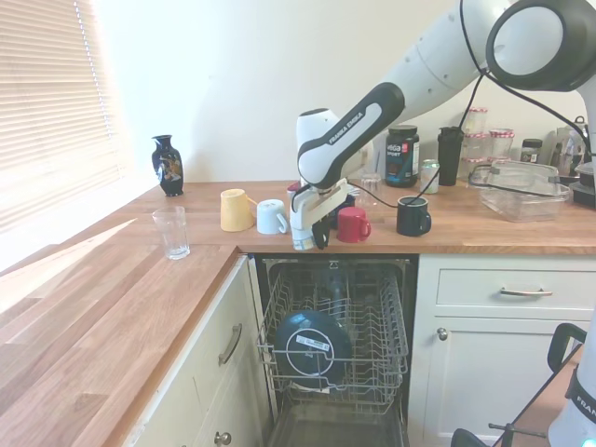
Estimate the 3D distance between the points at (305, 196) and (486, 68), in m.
0.43
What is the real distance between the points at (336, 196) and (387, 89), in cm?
38.3
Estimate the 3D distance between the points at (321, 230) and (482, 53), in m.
0.53
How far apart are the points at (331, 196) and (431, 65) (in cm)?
41.1
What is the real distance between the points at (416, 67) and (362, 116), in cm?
10.9
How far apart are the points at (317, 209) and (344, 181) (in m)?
0.12
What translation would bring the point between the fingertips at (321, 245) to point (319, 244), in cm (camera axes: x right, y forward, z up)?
-0.6, -1.2, 0.3
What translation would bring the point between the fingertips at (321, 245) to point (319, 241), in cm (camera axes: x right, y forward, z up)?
-0.6, -1.9, 1.1
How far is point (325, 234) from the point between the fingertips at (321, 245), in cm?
3.8
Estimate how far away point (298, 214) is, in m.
0.84
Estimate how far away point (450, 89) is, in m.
0.58
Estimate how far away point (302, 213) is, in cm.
84.2
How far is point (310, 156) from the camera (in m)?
0.71
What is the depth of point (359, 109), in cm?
62.5
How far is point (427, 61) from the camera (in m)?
0.57
